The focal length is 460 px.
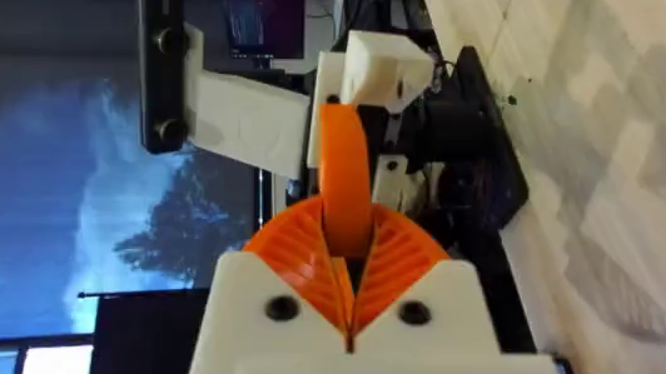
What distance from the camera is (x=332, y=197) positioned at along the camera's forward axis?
0.182 m

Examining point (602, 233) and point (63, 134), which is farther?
point (63, 134)

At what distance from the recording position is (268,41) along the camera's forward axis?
2194mm

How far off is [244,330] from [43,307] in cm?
244.0

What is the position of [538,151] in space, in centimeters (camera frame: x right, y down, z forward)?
(17.2, -2.9, 38.1)

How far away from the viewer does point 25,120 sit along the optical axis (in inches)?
99.79

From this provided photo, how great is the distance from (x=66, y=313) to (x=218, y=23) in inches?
79.36

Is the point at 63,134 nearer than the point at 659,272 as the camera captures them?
No

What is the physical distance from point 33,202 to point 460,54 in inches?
97.07

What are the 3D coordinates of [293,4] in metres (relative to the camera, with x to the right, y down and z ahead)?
(-0.168, -0.780, 1.954)

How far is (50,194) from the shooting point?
7.745 ft

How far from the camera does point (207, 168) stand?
8.439ft

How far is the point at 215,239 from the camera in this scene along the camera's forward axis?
241.7 centimetres

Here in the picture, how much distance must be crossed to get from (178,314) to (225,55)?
1.862m

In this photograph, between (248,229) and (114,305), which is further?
(248,229)

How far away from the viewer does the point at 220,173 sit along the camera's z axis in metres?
2.570

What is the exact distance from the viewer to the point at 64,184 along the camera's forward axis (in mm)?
2397
